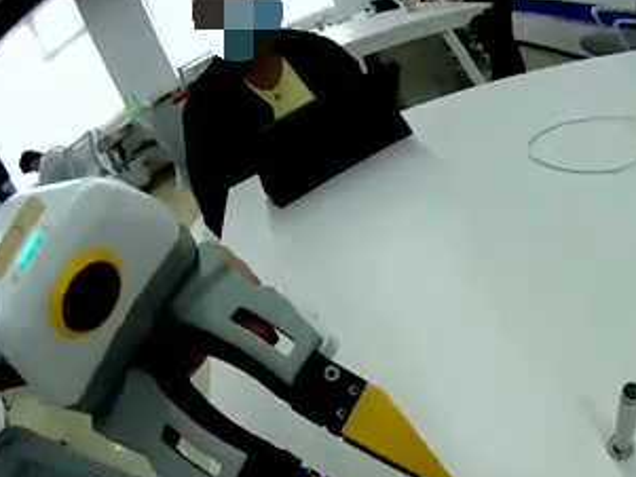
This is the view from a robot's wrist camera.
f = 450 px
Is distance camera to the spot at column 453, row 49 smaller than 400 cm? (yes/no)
Yes.
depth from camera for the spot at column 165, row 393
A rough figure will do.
15 cm.
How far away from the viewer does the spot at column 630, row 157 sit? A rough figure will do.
40 cm.
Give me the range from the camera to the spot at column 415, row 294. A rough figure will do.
36 cm.
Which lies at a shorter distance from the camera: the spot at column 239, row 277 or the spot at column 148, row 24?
The spot at column 239, row 277.
